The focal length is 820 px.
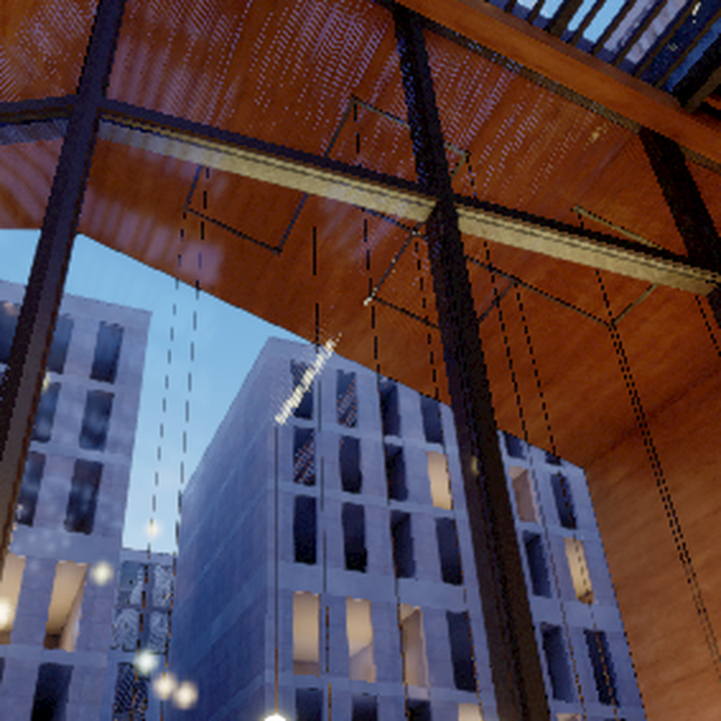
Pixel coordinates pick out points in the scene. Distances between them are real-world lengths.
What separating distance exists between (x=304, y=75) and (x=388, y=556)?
26.7 meters

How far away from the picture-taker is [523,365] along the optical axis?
859 centimetres

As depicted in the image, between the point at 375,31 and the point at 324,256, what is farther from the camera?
the point at 324,256

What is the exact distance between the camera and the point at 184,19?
21.2 feet

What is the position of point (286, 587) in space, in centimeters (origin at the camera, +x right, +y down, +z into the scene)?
(-273, 795, 2902)

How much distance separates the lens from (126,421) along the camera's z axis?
29.9 m

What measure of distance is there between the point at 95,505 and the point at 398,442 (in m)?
12.9

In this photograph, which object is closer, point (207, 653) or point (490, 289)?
point (490, 289)

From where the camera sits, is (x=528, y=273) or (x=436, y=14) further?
(x=528, y=273)

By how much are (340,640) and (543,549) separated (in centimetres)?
1042

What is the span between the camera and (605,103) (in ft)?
19.8

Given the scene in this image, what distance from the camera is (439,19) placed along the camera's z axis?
5779 mm

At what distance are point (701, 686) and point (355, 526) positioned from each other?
26898 mm

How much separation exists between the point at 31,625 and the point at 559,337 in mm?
22167

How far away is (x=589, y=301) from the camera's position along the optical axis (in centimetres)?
779

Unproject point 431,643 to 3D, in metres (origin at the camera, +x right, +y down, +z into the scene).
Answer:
(2.41, 10.11, 30.22)

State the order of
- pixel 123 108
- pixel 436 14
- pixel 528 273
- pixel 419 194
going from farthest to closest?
pixel 528 273, pixel 436 14, pixel 419 194, pixel 123 108

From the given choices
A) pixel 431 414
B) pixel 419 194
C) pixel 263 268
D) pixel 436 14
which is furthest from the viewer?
pixel 431 414

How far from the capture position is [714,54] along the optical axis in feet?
19.1

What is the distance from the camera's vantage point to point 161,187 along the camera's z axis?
7.81 metres

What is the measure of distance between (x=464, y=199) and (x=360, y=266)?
338cm

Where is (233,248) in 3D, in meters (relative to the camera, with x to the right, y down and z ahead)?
(-1.33, -1.16, 8.21)

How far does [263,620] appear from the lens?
28.3 meters
